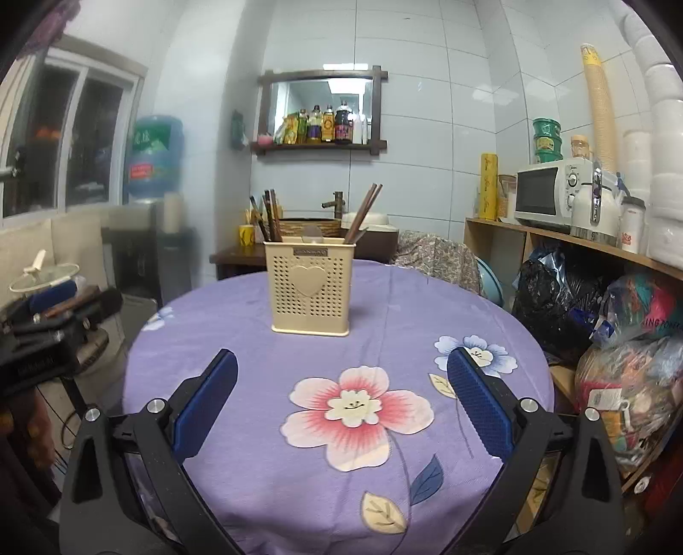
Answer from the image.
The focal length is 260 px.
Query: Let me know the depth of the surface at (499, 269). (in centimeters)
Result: 130.4 centimeters.
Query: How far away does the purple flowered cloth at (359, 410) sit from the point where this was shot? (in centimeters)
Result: 26.5 centimeters.
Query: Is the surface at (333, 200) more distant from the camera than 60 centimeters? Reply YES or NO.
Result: YES.
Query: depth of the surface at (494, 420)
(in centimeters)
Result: 6.6 centimeters.
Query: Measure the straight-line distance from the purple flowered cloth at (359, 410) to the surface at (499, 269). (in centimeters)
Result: 136.9 centimeters.
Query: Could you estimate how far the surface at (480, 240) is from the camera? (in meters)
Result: 1.403 meters.
